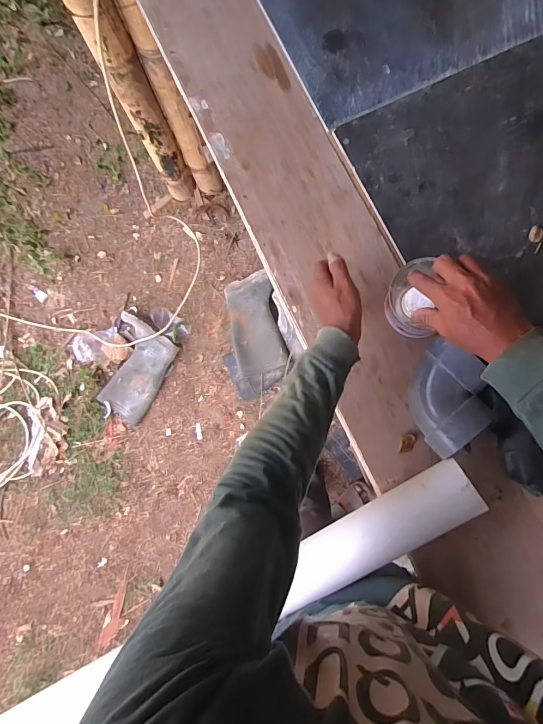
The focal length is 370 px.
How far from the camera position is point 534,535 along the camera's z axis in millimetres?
541

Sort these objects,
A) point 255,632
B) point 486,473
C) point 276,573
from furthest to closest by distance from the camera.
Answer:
1. point 486,473
2. point 276,573
3. point 255,632

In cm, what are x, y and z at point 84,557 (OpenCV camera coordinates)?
(-68.9, 71.8, 145.7)

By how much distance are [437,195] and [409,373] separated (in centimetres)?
30.0

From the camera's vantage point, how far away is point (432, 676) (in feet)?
0.944

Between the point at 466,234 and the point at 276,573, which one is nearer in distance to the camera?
the point at 276,573

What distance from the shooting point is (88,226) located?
61.25 inches

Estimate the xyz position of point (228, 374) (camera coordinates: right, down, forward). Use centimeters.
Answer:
(-16.2, 4.3, 145.7)

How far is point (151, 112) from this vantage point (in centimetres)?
106.9

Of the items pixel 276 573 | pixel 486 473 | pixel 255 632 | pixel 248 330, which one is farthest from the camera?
pixel 248 330

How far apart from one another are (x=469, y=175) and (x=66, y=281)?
4.986 feet

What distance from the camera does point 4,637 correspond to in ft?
4.740

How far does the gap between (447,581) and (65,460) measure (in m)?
1.433

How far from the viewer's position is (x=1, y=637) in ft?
4.766

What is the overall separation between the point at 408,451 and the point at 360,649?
1.062ft

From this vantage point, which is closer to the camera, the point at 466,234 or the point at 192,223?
the point at 466,234

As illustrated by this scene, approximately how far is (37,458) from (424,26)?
175.0 centimetres

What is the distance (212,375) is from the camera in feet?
4.802

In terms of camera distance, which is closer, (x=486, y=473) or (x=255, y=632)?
(x=255, y=632)

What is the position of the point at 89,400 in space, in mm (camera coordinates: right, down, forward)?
(-717, 145, 1528)

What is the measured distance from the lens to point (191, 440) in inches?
58.32

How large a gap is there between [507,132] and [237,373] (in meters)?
1.073

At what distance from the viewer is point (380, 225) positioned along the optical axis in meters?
0.602
